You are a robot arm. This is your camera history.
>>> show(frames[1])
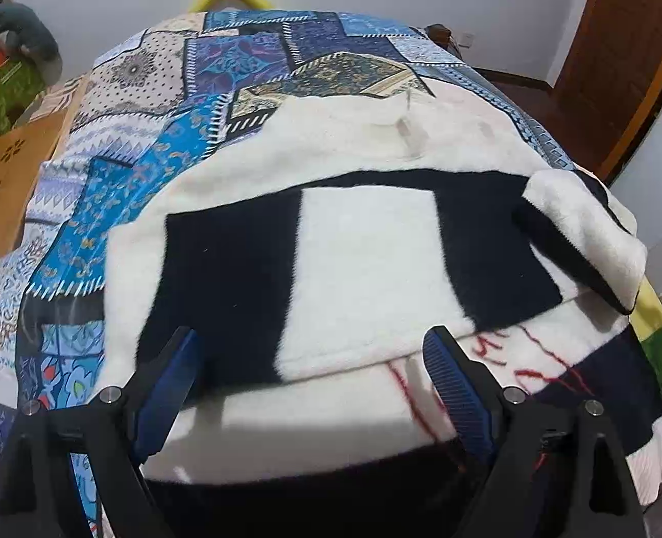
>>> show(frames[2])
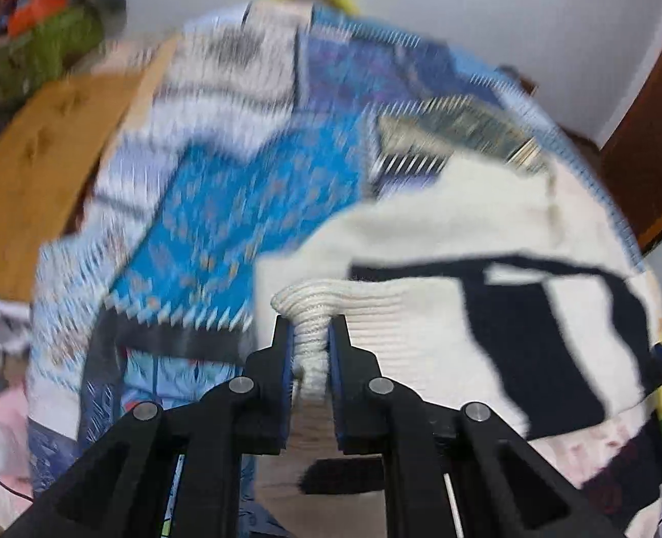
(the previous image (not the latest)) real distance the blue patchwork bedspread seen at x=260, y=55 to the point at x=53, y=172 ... 39.9 cm
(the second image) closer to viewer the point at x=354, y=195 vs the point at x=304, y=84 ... the point at x=354, y=195
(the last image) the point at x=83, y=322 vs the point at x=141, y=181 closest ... the point at x=83, y=322
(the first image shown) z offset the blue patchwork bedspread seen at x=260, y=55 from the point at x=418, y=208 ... 24.3 cm
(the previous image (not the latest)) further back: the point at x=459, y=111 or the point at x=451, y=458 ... the point at x=459, y=111
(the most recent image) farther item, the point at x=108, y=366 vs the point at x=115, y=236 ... the point at x=115, y=236
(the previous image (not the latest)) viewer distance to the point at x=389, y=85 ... 31.4 cm
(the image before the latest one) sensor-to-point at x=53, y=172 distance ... 29.2 cm
